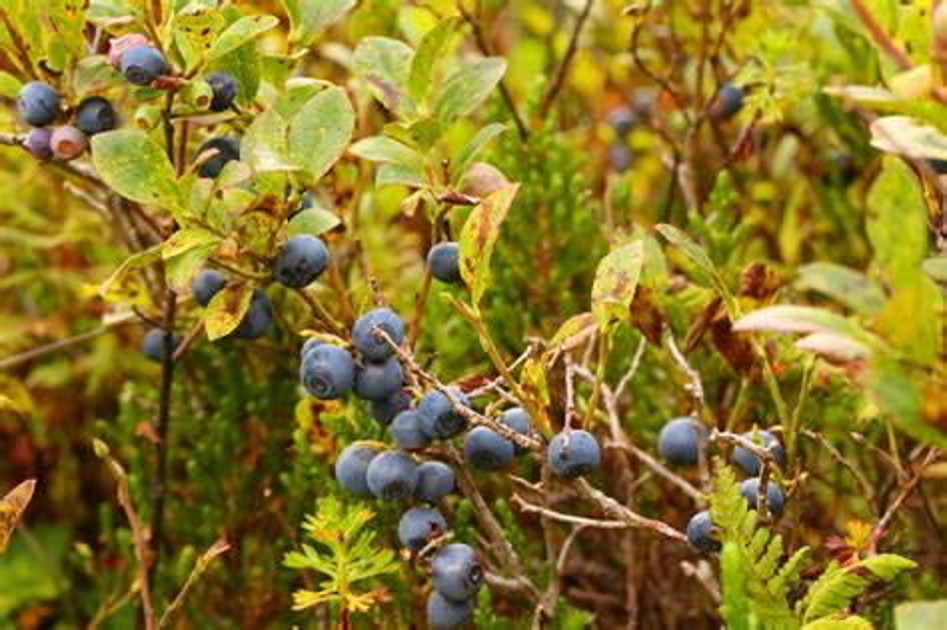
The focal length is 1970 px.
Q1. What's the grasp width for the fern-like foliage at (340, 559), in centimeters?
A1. 1.8 centimeters

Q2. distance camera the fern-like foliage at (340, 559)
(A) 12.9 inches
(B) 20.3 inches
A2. (A) 12.9 inches

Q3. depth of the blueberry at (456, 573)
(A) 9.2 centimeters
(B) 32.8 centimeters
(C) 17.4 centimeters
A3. (B) 32.8 centimeters

